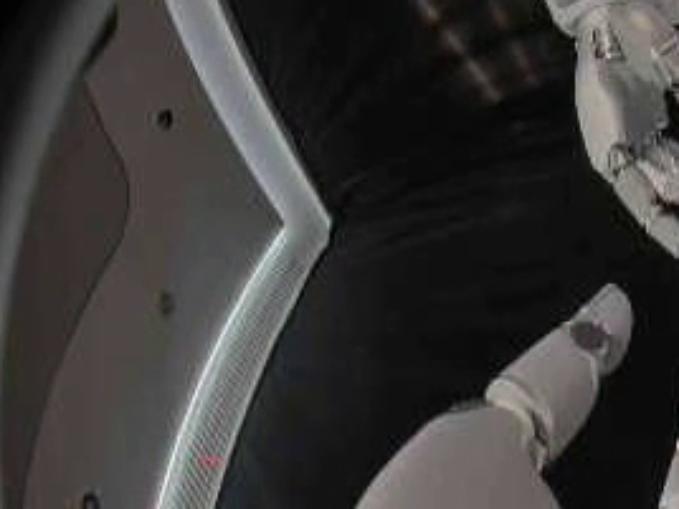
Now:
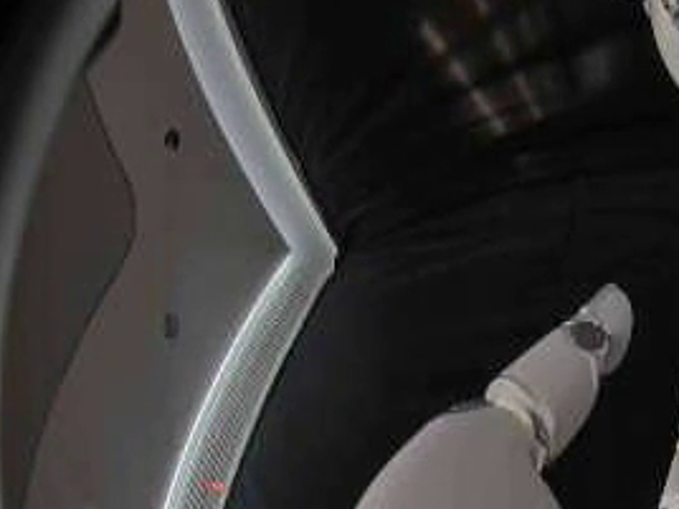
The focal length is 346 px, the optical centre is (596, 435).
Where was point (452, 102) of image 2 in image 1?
[447, 73]
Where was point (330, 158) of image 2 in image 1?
[325, 130]
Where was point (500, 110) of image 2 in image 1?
[495, 79]
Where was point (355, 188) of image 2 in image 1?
[351, 160]
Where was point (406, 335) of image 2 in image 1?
[403, 302]
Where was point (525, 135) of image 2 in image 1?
[521, 102]
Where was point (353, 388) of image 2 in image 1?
[350, 356]
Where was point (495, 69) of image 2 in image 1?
[490, 38]
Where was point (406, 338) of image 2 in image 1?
[403, 305]
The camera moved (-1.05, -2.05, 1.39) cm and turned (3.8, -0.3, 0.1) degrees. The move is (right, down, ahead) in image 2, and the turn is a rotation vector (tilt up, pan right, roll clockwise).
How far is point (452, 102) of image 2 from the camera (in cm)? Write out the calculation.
Same point in image 1: (447, 73)
Lens distortion: too large to triangulate
Estimated depth ≈ 101.6 cm
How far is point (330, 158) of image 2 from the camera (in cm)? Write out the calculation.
Same point in image 1: (325, 130)
Lens distortion: too large to triangulate
Estimated depth ≈ 108.3 cm
